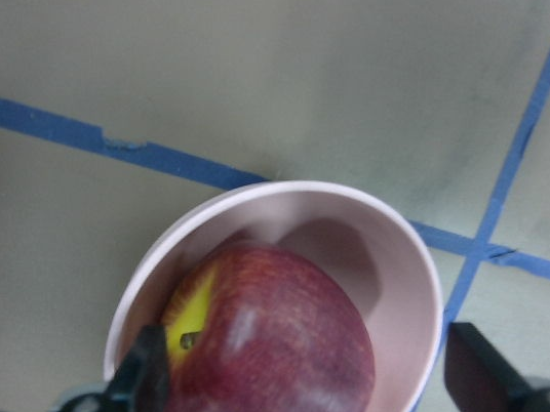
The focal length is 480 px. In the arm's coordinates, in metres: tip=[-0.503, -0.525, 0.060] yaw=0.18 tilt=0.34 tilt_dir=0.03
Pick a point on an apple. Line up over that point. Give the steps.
Apple: at (272, 354)
Going straight down, the gripper lands at: (304, 341)
Offset right in the picture ~ -0.014 m
Offset up in the picture ~ 0.002 m
Picture right, in the arm's axes = (cos(yaw), sin(yaw)) = (cos(0.18), sin(0.18)) = (0.984, 0.179)
Picture up, in the arm's axes = (-sin(yaw), cos(yaw)) = (-0.179, 0.984)
Move = offset right * picture right + offset up * picture up = -0.014 * (0.984, 0.179) + 0.002 * (-0.179, 0.984) = (-0.014, -0.001) m
Target = tip + move = (-0.503, -0.525) + (-0.014, -0.001) = (-0.517, -0.526) m
Distance to move = sqrt((-0.014)**2 + (-0.001)**2) = 0.014 m
Lined up already (within 0.02 m)? 0.014 < 0.02, so yes
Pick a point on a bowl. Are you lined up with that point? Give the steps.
Bowl: at (340, 227)
Going straight down, the gripper lands at: (304, 341)
Offset right in the picture ~ 0.026 m
Offset up in the picture ~ 0.030 m
Picture right, in the arm's axes = (cos(yaw), sin(yaw)) = (cos(0.18), sin(0.18)) = (0.984, 0.179)
Picture up, in the arm's axes = (-sin(yaw), cos(yaw)) = (-0.179, 0.984)
Move = offset right * picture right + offset up * picture up = 0.026 * (0.984, 0.179) + 0.030 * (-0.179, 0.984) = (0.020, 0.034) m
Target = tip + move = (-0.503, -0.525) + (0.020, 0.034) = (-0.483, -0.491) m
Distance to move = sqrt(0.020**2 + 0.034**2) = 0.039 m
Lined up (within 0.02 m)? 0.039 >= 0.02, so no
